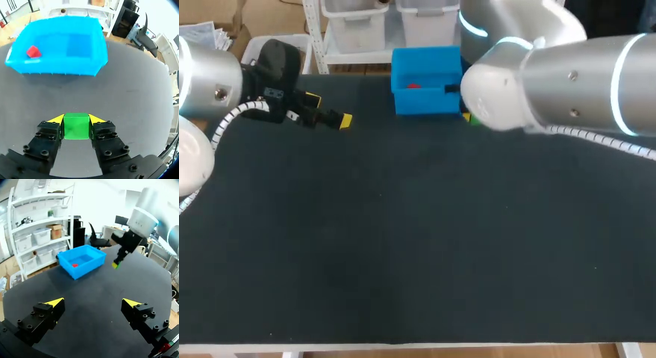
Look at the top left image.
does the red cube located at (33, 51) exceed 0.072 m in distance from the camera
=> Yes.
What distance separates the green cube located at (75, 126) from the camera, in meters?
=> I'd say 0.092 m.
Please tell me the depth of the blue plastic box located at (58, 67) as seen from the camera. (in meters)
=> Its depth is about 0.145 m.
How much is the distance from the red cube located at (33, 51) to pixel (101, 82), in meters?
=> I get 0.195 m.
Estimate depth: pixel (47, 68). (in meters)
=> It's about 0.143 m away.
